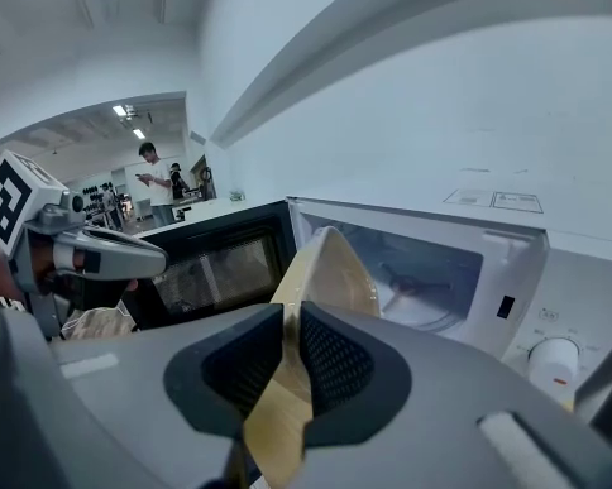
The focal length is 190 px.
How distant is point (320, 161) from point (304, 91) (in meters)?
0.348

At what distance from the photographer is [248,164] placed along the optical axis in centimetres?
153.9

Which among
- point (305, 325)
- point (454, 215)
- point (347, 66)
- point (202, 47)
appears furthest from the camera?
point (202, 47)

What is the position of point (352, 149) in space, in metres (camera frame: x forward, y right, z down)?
(0.642, 0.176, -0.347)

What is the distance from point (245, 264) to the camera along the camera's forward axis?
359 mm

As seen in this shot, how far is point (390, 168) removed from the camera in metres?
0.550

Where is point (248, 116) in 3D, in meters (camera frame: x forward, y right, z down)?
(1.258, -0.453, -1.003)

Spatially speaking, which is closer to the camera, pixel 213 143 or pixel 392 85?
pixel 392 85

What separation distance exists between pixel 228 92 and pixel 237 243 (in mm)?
1350

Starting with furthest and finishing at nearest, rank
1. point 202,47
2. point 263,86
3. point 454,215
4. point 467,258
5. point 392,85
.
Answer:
point 202,47 > point 263,86 > point 392,85 > point 467,258 > point 454,215

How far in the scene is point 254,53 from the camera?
0.623 m

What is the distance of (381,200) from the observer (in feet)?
0.712

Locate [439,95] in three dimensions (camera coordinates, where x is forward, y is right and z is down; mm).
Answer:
(342, 352, -364)

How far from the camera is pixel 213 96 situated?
4.518 ft

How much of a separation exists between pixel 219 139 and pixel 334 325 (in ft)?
8.289

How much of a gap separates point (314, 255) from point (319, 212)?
16.0cm

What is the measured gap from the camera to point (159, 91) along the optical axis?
144.3 centimetres

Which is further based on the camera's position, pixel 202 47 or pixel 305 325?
pixel 202 47

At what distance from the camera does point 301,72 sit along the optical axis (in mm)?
666

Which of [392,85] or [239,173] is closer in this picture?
[392,85]

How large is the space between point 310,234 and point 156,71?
285.0cm

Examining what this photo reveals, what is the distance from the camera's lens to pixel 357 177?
0.671 m

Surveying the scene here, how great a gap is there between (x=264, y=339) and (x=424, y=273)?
15.76 inches
